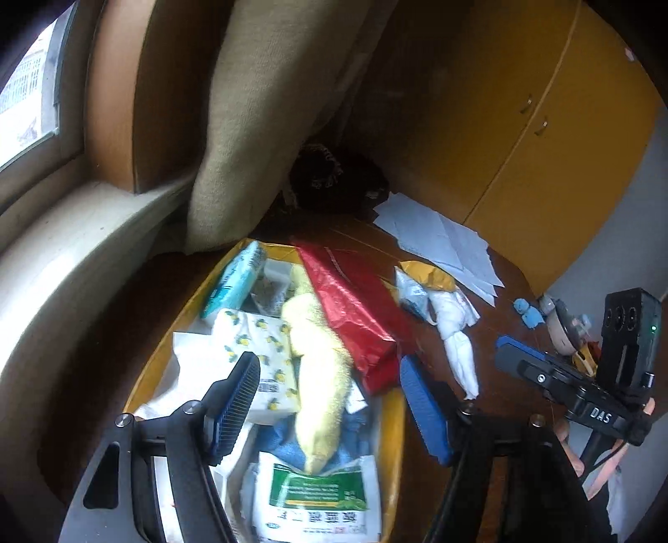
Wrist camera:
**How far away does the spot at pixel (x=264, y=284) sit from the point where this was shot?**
9.4 inches

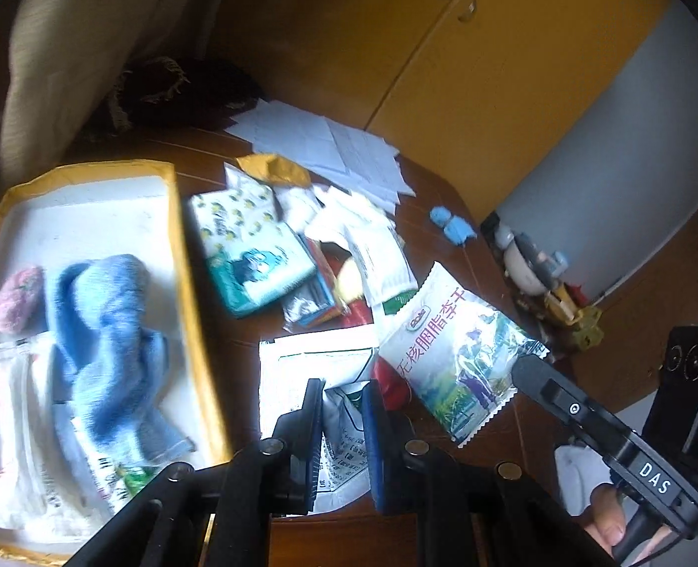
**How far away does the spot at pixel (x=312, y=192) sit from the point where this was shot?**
13.1 inches

